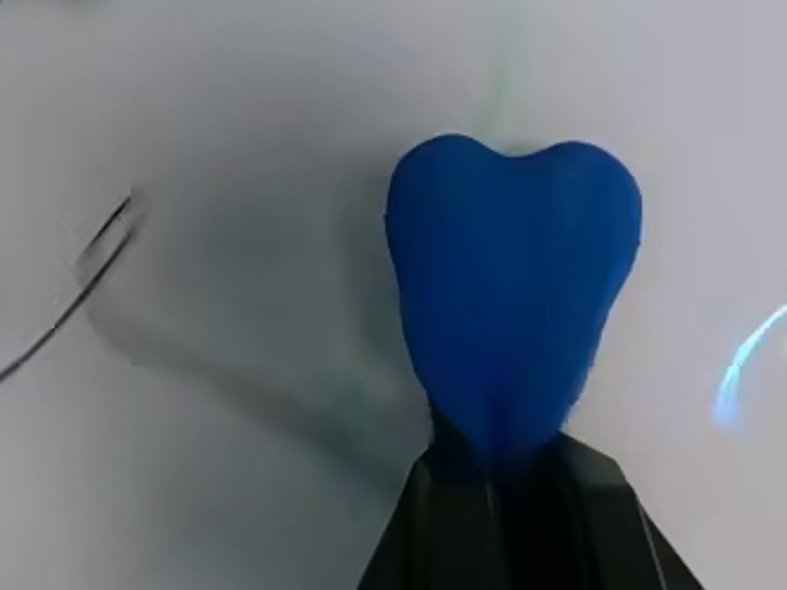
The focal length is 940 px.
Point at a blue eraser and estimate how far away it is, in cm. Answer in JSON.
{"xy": [514, 248], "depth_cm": 12.2}
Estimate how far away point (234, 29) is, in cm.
16.9
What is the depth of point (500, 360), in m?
0.121
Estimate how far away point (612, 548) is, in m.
0.099
